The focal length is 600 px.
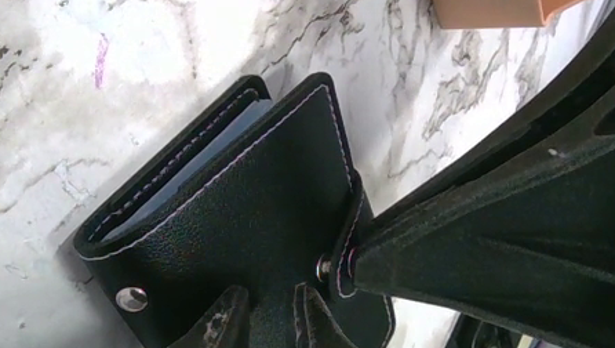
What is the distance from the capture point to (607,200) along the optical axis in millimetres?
141

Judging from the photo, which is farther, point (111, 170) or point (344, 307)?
point (344, 307)

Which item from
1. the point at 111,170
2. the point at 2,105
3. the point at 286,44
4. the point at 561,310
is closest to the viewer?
the point at 2,105

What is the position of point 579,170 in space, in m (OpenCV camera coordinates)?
(0.063, -0.001, 0.139)

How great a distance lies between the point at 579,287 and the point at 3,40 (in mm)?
144

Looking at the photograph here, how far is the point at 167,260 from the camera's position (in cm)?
13.2

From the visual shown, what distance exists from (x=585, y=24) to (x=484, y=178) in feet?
1.179

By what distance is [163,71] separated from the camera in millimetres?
144

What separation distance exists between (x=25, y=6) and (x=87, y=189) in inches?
1.51

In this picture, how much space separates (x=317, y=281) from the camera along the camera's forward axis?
174mm

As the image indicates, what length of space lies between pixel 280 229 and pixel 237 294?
30 mm

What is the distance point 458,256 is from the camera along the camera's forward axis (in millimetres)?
157

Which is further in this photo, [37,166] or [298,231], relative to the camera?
[298,231]

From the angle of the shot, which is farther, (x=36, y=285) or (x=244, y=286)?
(x=244, y=286)

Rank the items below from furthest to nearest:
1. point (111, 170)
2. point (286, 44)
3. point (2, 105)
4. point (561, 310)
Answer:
1. point (286, 44)
2. point (561, 310)
3. point (111, 170)
4. point (2, 105)

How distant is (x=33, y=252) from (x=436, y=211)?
0.315ft

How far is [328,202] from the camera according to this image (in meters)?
0.172

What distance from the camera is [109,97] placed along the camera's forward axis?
0.132 meters

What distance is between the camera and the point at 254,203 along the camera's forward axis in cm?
15.0

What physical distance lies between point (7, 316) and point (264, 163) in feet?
0.221

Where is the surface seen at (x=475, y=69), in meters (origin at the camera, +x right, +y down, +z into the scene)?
(0.081, -0.050, 0.296)

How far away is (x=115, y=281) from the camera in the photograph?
0.126 meters

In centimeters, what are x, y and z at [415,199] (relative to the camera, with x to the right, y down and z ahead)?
(3.0, 0.7, 16.9)
